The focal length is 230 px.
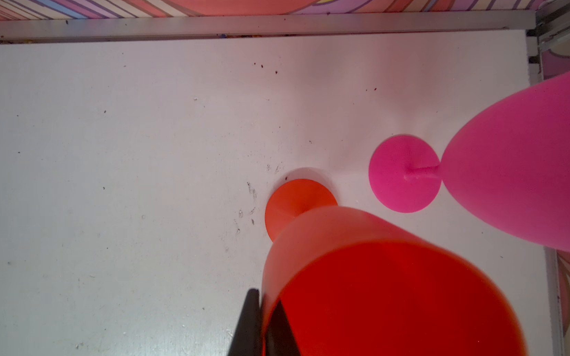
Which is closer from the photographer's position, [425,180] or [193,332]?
[193,332]

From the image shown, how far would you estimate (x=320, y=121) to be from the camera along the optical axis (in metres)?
0.25

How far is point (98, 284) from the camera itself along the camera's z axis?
22.2cm

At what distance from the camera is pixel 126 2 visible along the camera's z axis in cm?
22.6

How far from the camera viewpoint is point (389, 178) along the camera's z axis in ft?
0.83

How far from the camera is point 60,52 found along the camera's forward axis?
21.8 centimetres

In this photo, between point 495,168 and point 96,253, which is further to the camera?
point 96,253

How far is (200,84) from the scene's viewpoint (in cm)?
23.5

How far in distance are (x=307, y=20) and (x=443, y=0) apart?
0.15 meters

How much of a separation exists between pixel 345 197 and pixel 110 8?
322 millimetres

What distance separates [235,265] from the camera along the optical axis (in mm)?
238

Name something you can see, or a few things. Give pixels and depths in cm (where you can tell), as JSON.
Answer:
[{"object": "white worktop", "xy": [84, 177], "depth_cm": 22.1}, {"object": "red wine glass", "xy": [388, 302]}]

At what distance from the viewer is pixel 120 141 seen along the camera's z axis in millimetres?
226

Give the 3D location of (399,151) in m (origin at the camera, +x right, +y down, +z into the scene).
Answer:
(0.117, -0.026, 0.255)

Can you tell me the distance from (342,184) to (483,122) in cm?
12.7

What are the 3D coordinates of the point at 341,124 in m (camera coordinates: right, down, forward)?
(0.058, -0.054, 0.252)

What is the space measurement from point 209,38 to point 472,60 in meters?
0.29
